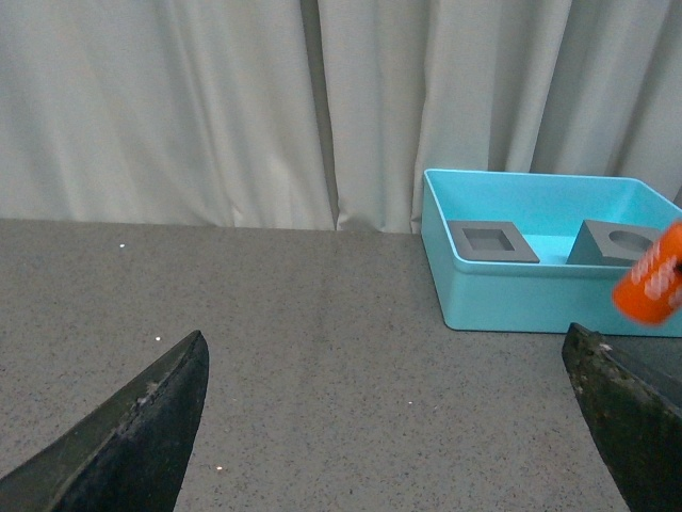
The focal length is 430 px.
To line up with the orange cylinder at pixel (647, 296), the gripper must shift right.
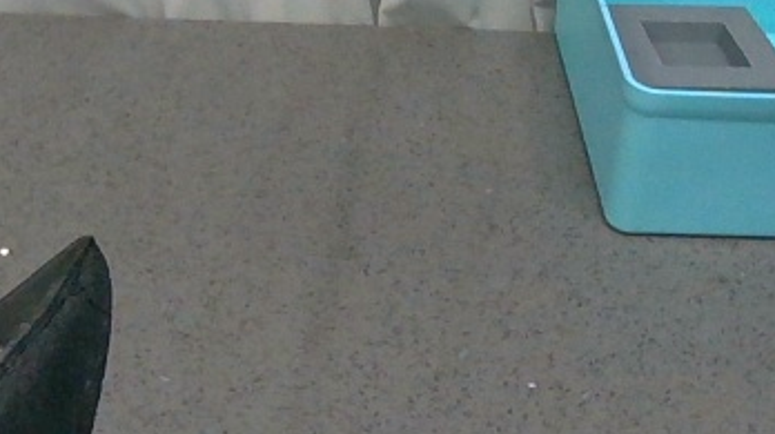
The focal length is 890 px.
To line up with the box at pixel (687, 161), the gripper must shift right.
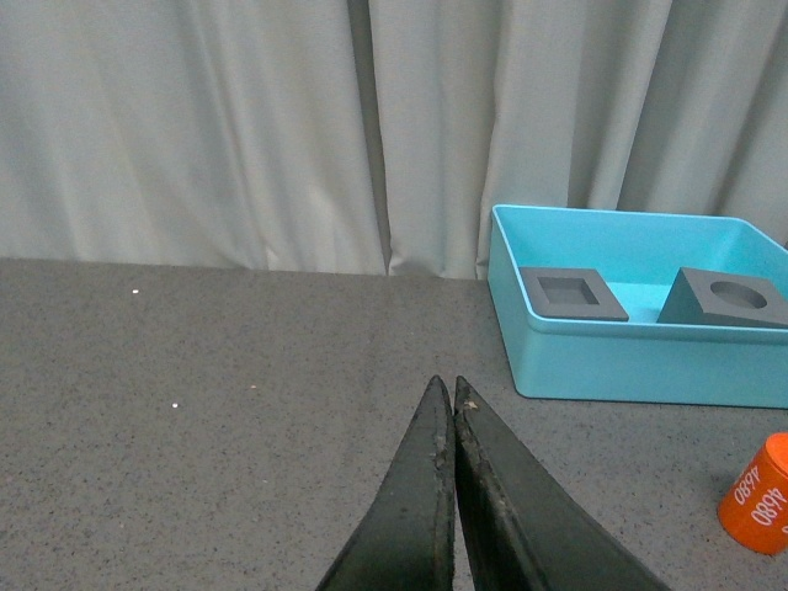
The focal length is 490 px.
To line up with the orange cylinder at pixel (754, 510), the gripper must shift right.
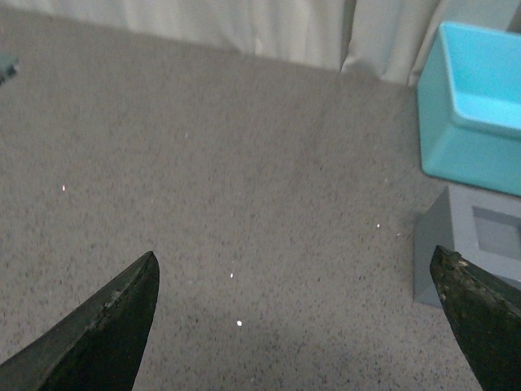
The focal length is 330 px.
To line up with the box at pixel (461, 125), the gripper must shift right.
